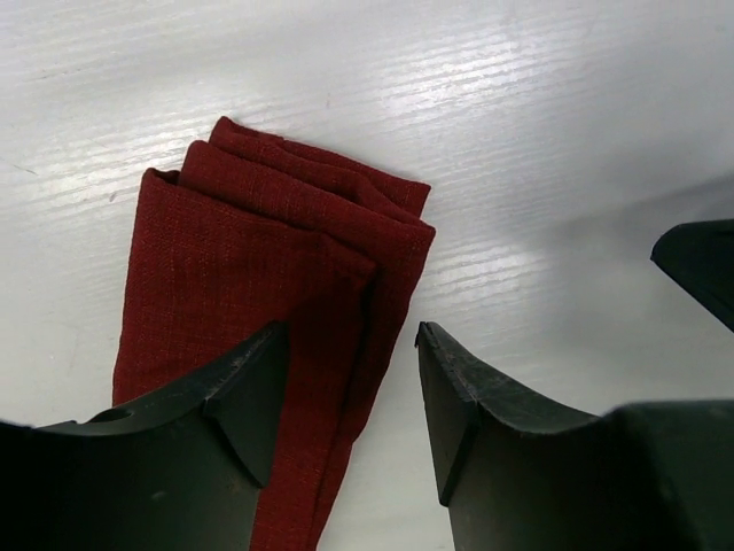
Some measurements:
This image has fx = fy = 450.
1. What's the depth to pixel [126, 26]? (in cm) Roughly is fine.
Approximately 15 cm.
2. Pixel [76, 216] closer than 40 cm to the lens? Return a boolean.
true
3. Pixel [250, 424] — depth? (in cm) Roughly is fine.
Somewhere near 10 cm.
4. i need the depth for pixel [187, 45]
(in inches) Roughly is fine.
It's 6 in away.
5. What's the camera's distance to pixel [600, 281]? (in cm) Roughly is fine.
The camera is 18 cm from pixel [600, 281].
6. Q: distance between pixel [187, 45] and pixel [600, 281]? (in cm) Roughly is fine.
roughly 18 cm
